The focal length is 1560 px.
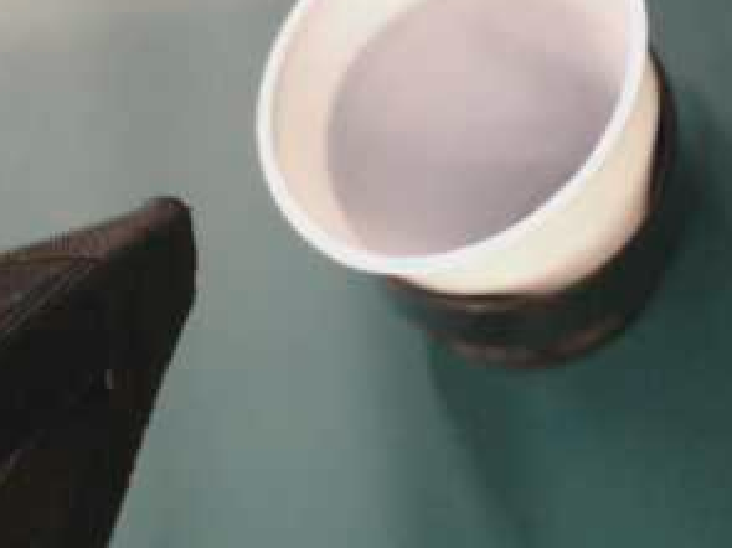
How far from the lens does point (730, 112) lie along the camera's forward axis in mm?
368

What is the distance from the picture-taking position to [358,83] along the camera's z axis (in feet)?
1.06

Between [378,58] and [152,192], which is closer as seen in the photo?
[378,58]

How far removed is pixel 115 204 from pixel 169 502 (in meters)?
0.08

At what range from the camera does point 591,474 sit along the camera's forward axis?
34.8 cm

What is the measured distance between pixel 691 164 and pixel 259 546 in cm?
13.4

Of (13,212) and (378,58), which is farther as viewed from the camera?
(13,212)

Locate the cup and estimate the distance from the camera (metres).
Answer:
(460, 90), 0.337 metres

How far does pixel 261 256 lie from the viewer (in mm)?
382

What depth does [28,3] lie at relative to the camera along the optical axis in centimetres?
42.0

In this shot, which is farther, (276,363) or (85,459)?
(276,363)

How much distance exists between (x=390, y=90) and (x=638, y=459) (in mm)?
100

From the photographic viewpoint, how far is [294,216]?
28.4cm

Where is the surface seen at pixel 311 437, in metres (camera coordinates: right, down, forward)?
(-0.012, 0.038, 0.365)

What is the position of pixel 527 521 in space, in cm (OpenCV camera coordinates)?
(3.6, 5.6, 34.8)

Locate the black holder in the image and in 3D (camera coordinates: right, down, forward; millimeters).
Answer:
(547,311), at (38, 8, 323)

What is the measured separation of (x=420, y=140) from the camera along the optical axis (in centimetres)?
33.6

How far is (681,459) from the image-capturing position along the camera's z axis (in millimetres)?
345

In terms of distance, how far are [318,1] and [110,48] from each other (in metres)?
0.12
